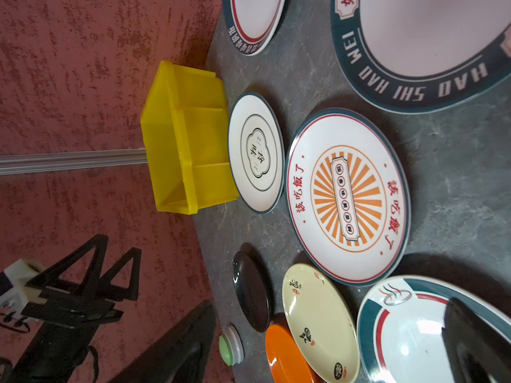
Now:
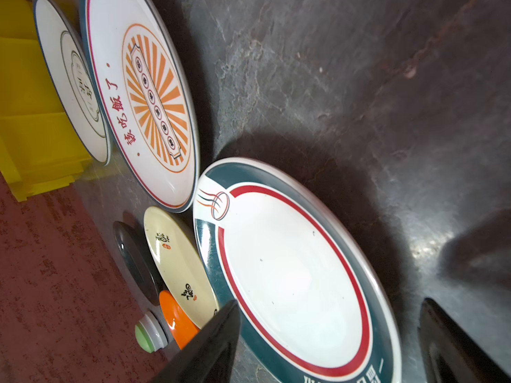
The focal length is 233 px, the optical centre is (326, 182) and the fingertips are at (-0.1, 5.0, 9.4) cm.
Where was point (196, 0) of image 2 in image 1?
[427, 158]
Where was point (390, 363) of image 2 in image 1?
out of view
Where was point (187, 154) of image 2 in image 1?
[366, 244]
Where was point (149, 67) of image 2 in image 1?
[351, 175]
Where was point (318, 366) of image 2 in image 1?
out of view
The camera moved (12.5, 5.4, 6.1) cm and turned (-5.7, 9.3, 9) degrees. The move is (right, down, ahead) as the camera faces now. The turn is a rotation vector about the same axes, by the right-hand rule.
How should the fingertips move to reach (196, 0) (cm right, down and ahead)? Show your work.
Same point in image 1: (427, 158)
Lens distortion: small
Corrected for the turn = (427, 158) rotated by (5.7, -9.3, -9) degrees = (380, 124)
Disparity in x = 380 − 196 = 184 px
Pixels from centre = 380 − 326 = 54 px
Depth = (focal length × move right − pixels from centre × move ahead) / disparity = (233 × 12.5 − 54 × 6.1) / 184 = (2912.5 − 329.4) / 184 = 2583.1 / 184 = 14.0 cm
Right of the camera ≈ -7.8 cm
Down from the camera ≈ -10.3 cm
From the fingertips = (right, down, depth) − fingertips = (-7.8, -10.3, 14.0) − (-0.1, 5.0, 9.4) = (-7.7, -15.3, 4.6) cm
Between the fingers? no
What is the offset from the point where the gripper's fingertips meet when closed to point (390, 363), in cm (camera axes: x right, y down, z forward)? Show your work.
Same point in image 1: out of view, so can't triangulate
Depth by eye ≈ 11.3 cm
Right of the camera ≈ 3.1 cm
Down from the camera ≈ 8.3 cm
From the fingertips = (right, down, depth) − fingertips = (3.1, 8.3, 11.3) − (-0.1, 5.0, 9.4) = (3.2, 3.3, 1.9) cm
Between the fingers? no
